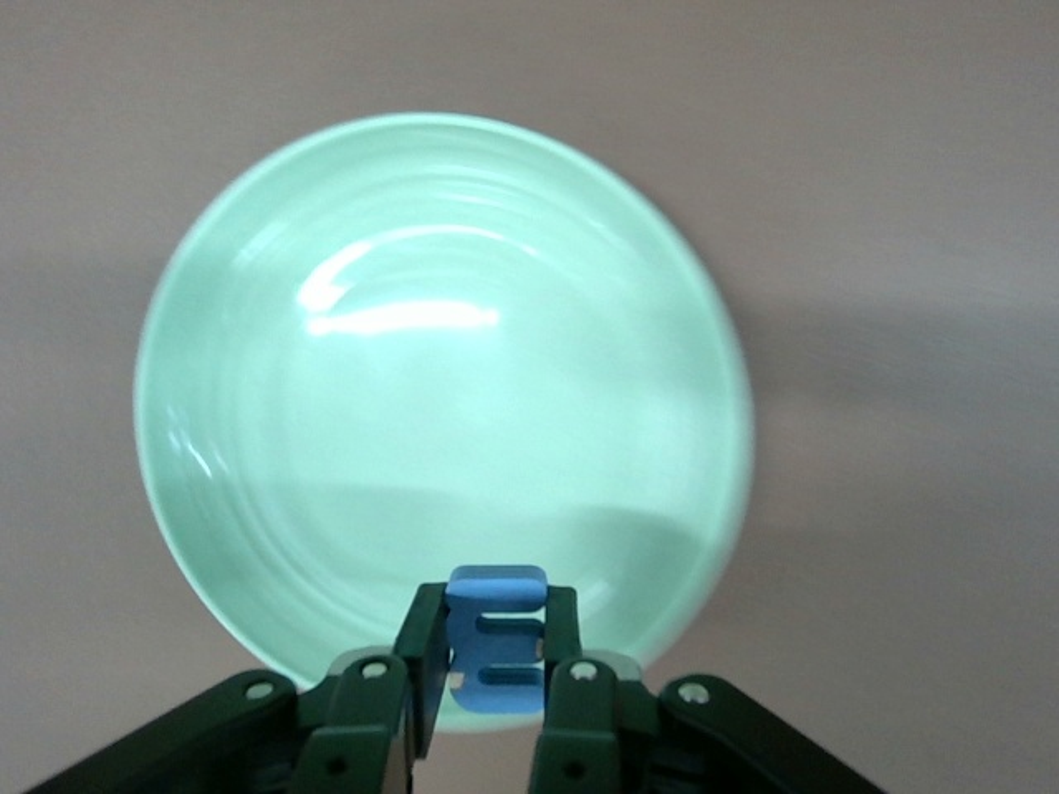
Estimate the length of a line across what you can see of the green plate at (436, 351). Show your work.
Actual span ~ 19.9 cm
Opposite edges: (136, 414), (744, 373)
Apparent span = sqrt((744 - 136)**2 + (414 - 373)**2) = 609 px
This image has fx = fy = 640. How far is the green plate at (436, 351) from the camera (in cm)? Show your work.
Distance from the camera = focal length * actual span / apparent span = 640 * 19.9 / 609 = 20.9 cm
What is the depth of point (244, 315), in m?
0.226
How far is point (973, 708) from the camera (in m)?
0.226
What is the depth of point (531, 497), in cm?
22.9
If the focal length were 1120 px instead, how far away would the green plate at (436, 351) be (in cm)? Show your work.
Distance from the camera = focal length * actual span / apparent span = 1120 * 19.9 / 609 = 36.6 cm
